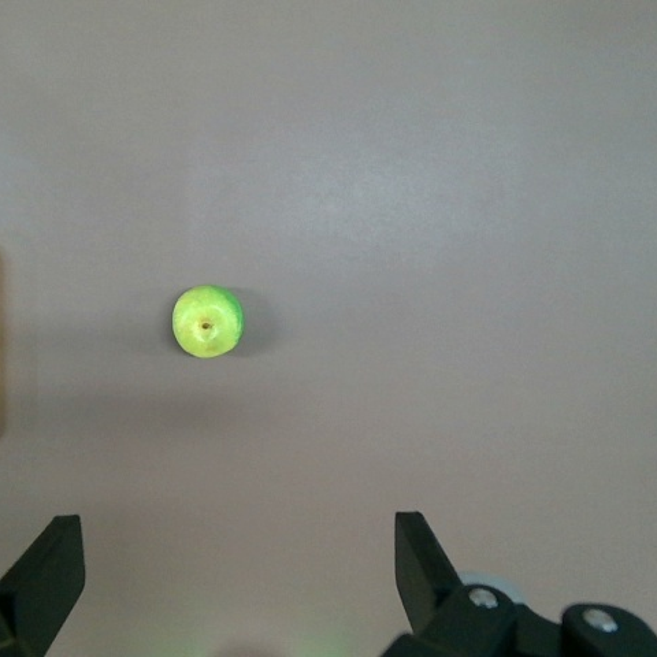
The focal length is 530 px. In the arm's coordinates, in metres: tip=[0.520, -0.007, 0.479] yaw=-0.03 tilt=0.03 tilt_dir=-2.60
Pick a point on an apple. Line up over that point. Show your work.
Apple: at (207, 322)
Where the gripper would land: (270, 328)
Offset right in the picture: about -0.066 m
Offset up in the picture: about 0.015 m
Picture right, in the arm's axes = (cos(yaw), sin(yaw)) = (cos(-0.03), sin(-0.03)) = (1.000, -0.030)
Picture up, in the arm's axes = (-sin(yaw), cos(yaw)) = (0.030, 1.000)
Move = offset right * picture right + offset up * picture up = -0.066 * (1.000, -0.030) + 0.015 * (0.030, 1.000) = (-0.066, 0.017) m
Target = tip + move = (0.520, -0.007) + (-0.066, 0.017) = (0.454, 0.010) m
Length of the move = sqrt((-0.066)^2 + 0.017^2) = 0.068 m
Already lined up (within 0.02 m)? 0.068 >= 0.02, so no
